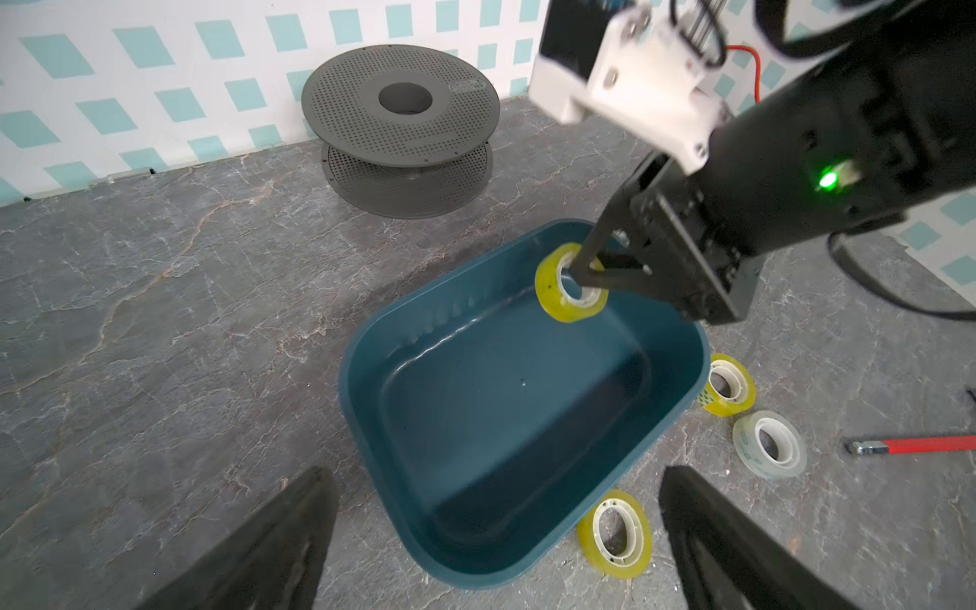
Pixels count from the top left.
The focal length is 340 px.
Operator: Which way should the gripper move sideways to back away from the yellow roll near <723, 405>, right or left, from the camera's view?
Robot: left
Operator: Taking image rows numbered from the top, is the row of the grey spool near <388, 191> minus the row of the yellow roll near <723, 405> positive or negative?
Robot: negative
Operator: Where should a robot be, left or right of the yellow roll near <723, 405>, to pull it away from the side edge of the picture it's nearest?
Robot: left
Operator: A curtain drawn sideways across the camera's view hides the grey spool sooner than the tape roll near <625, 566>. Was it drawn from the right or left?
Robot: left
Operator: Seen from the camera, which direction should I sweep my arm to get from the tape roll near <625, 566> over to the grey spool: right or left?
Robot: left
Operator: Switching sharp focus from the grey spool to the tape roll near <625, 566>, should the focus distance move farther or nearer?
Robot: nearer
